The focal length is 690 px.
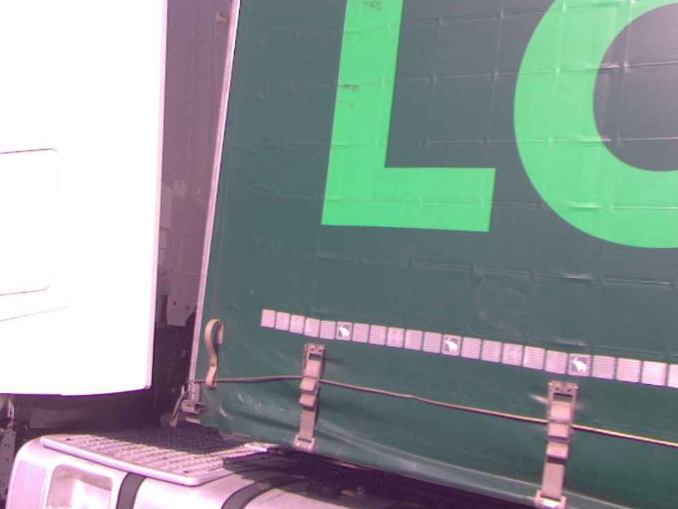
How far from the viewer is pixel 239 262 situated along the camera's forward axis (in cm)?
219

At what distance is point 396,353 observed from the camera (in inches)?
73.0

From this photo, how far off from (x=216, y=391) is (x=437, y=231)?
2.85ft

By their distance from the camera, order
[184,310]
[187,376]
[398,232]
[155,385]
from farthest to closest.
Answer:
[184,310] > [187,376] > [155,385] > [398,232]

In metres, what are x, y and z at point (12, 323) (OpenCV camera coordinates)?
(-1.33, 0.27, 2.71)

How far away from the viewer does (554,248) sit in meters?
1.77

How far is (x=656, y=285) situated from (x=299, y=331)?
3.04 ft

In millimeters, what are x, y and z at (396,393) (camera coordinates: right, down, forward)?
(155, 370, 1888)

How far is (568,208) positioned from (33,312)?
2.01m

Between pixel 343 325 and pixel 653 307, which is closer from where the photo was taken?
pixel 653 307

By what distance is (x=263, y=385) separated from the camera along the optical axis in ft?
6.82

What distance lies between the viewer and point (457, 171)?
193cm

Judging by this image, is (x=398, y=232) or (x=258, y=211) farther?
(x=258, y=211)

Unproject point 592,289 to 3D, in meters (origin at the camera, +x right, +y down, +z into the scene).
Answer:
(0.63, 0.09, 1.76)

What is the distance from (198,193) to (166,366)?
1.02 m

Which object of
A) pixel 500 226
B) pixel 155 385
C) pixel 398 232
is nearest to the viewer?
pixel 500 226

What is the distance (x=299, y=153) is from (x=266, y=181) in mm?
132

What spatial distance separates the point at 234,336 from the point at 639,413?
1150 mm

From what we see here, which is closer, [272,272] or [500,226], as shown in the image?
[500,226]

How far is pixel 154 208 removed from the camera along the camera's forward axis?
2419mm

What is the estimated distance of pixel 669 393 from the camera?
5.48ft

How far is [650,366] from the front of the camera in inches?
63.1

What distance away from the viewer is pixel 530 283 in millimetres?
1812
